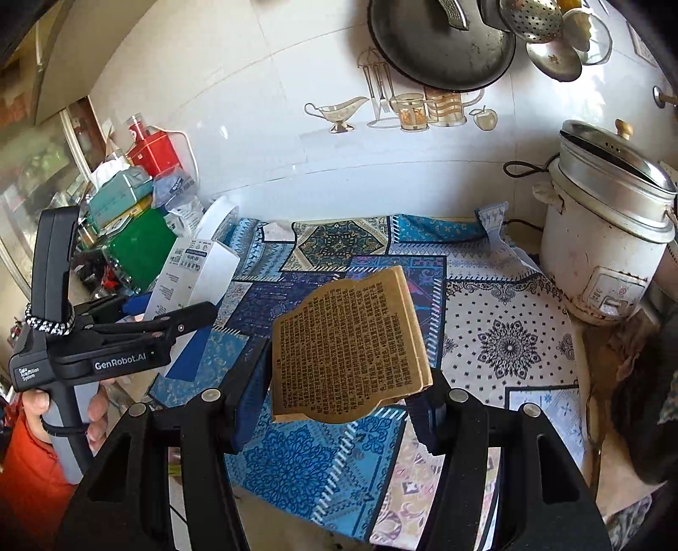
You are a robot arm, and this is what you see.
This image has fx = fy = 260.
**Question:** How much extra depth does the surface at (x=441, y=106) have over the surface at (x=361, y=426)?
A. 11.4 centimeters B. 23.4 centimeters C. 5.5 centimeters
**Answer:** C

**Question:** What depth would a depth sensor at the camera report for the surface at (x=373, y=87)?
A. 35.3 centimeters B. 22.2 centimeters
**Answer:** A

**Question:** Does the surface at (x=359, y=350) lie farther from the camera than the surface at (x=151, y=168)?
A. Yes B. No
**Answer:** B

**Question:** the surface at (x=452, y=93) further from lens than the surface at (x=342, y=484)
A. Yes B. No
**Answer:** A

